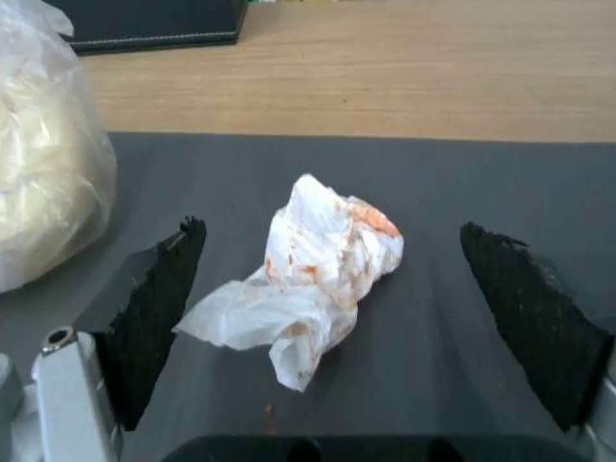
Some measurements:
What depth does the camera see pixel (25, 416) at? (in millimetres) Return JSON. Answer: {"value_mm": 66}
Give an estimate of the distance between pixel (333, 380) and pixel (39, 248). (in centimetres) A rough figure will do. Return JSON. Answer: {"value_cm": 12}
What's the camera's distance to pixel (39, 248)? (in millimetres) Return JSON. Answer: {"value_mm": 124}
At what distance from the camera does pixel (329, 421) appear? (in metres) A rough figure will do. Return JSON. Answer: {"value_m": 0.11}
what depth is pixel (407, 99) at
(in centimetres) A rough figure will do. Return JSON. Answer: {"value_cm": 23}
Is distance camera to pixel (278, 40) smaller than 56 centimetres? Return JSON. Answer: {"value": true}
